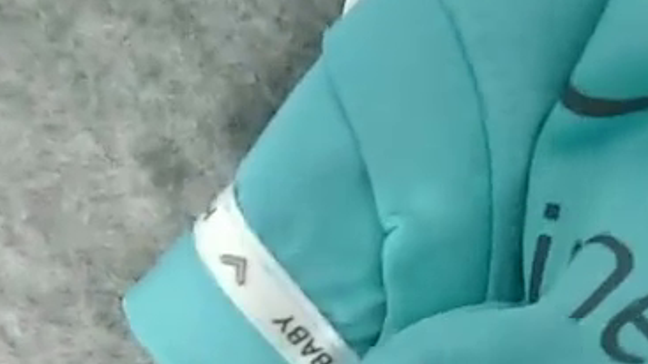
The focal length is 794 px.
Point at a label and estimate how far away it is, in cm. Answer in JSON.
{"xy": [274, 306], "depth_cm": 13.2}
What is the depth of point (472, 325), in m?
0.119
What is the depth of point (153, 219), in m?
0.174
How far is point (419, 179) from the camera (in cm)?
11.9
